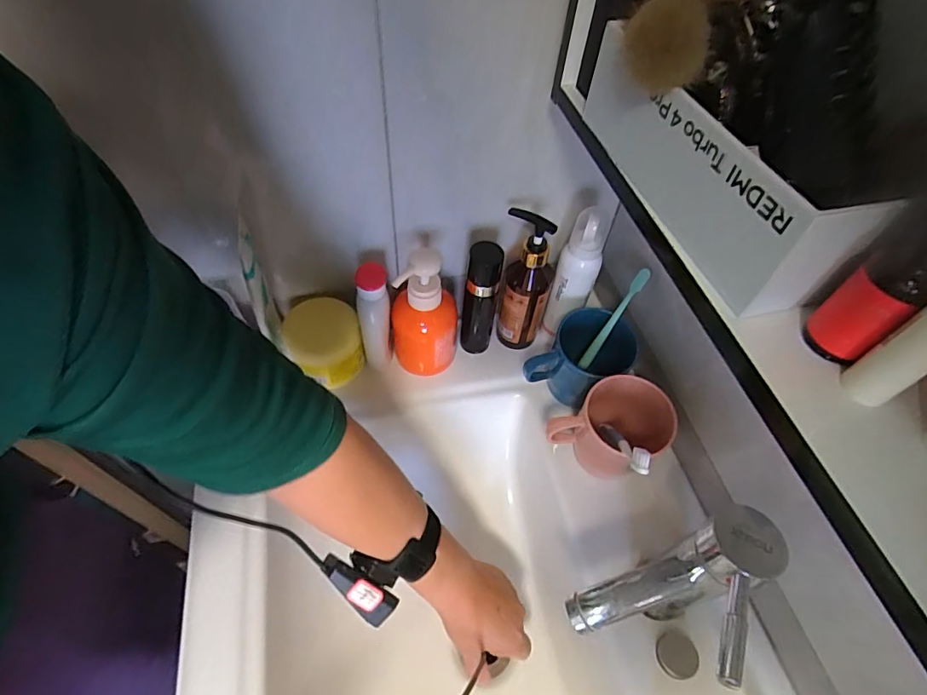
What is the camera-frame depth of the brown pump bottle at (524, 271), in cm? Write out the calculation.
Edges: (534, 212), (519, 349)
Physical size across the line of sight ≈ 15.3 cm
Size in pixels = √((534 − 519)² + (349 − 212)²) = 138 px
Focal length ≈ 490 px
Depth = focal length × physical size ÷ size in pixels = 490 × 15.3 ÷ 138 = 54.3 cm
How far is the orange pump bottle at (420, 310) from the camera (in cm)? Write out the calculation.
Edges: (424, 245), (424, 376)
Physical size across the line of sight ≈ 14.2 cm
Size in pixels = 376 − 245 = 131 px
Depth = focal length × physical size ÷ size in pixels = 490 × 14.2 ÷ 131 = 53.1 cm
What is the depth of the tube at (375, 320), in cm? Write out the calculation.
Edges: (370, 260), (377, 368)
Physical size across the line of sight ≈ 11.6 cm
Size in pixels = √((377 − 370)² + (368 − 260)²) = 108 px
Depth = focal length × physical size ÷ size in pixels = 490 × 11.6 ÷ 108 = 52.6 cm
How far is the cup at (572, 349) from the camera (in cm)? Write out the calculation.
Edges: (625, 318), (554, 398)
Physical size across the line of sight ≈ 11.7 cm
Size in pixels = √((625 − 554)² + (398 − 318)²) = 107 px
Depth = focal length × physical size ÷ size in pixels = 490 × 11.7 ÷ 107 = 53.6 cm
